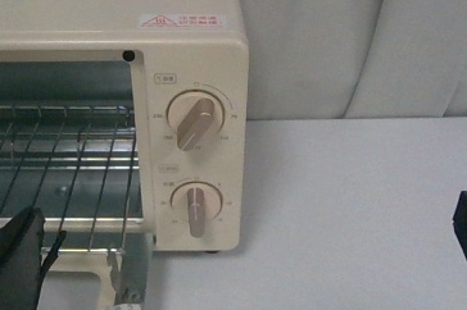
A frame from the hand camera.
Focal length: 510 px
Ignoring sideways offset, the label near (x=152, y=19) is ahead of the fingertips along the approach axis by 229 millimetres.
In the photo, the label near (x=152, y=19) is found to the left of the gripper.
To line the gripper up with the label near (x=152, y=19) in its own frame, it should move 32 millimetres left and 51 millimetres down.
